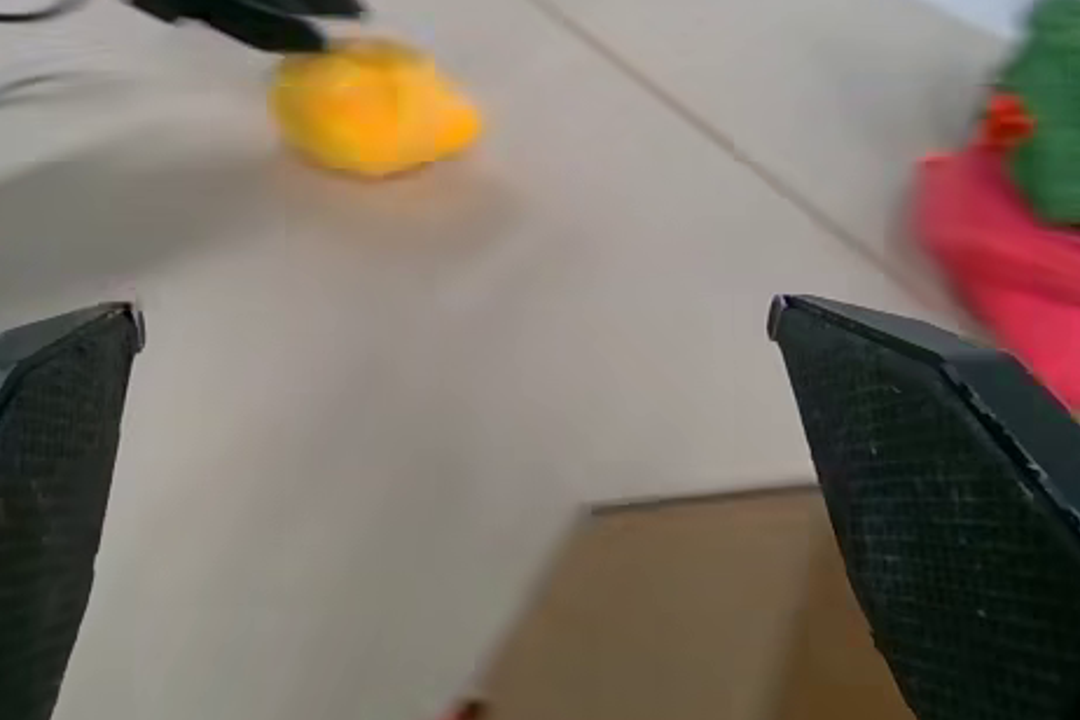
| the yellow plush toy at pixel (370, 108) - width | 3.5 in. |
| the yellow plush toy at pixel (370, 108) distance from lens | 17.1 in. |
